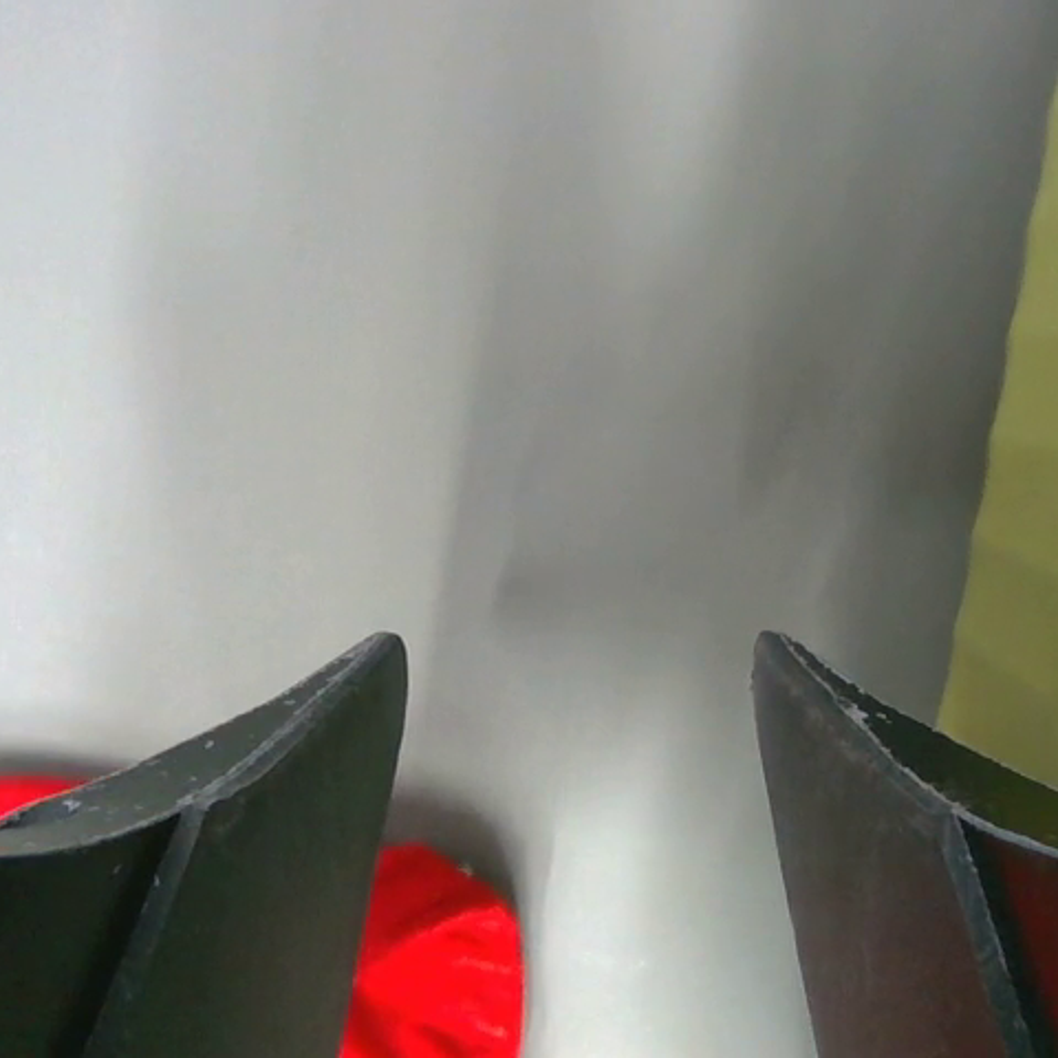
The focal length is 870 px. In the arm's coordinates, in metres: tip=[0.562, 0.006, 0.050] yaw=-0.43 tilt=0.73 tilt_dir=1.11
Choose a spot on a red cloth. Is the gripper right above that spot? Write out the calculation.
Red cloth: at (439, 979)
Going straight down, the gripper lands at: (575, 618)
Error right in the image ≈ -0.028 m
Error up in the image ≈ -0.078 m
Image right, in the arm's axes = (cos(yaw), sin(yaw)) = (cos(-0.43), sin(-0.43)) = (0.909, -0.417)
Image up, in the arm's axes = (-sin(yaw), cos(yaw)) = (0.417, 0.909)
Move = error right × image right + error up × image up = -0.028 × (0.909, -0.417) + (-0.078) × (0.417, 0.909) = (-0.058, -0.059) m
Goal = tip + move = (0.562, 0.006) + (-0.058, -0.059) = (0.504, -0.053) m
Distance to move = √((-0.058)² + (-0.059)²) = 0.083 m
Lined up (within 0.02 m)? 0.083 ≥ 0.02, so no
